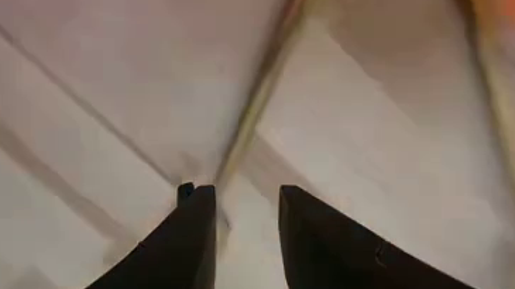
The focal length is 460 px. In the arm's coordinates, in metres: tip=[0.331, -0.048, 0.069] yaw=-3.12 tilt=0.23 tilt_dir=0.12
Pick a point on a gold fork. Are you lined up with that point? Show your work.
Gold fork: pixel (280, 35)
Spot straight below the gripper: (284, 112)
Gap right in the image ≈ -0.003 m
Gap up in the image ≈ 0.029 m
Image right, in the arm's axes = (cos(yaw), sin(yaw)) = (cos(-3.12), sin(-3.12)) = (-1.000, -0.022)
Image up, in the arm's axes = (-sin(yaw), cos(yaw)) = (0.022, -1.000)
Move = gap right * image right + gap up * image up = -0.003 * (-1.000, -0.022) + 0.029 * (0.022, -1.000) = (0.004, -0.029) m
New position = tip + move = (0.331, -0.048) + (0.004, -0.029) = (0.335, -0.077) m
Distance to move = sqrt(0.004^2 + (-0.029)^2) = 0.029 m
Lined up (within 0.02 m)? 0.029 >= 0.02, so no
